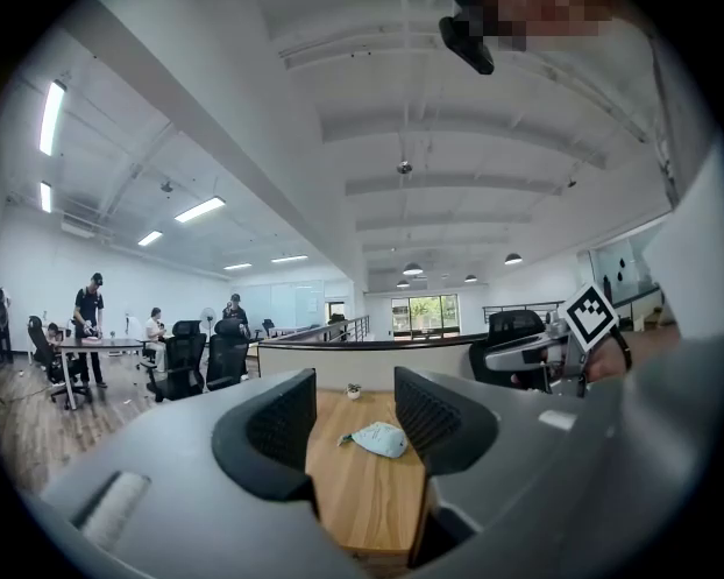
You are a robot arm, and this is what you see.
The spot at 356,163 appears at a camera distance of 2.77 meters.
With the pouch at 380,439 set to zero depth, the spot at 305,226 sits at 1.37 meters.
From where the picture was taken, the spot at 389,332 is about 6.19 meters away.
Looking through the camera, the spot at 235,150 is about 0.74 meters away.
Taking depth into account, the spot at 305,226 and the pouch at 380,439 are 1.94 meters apart.
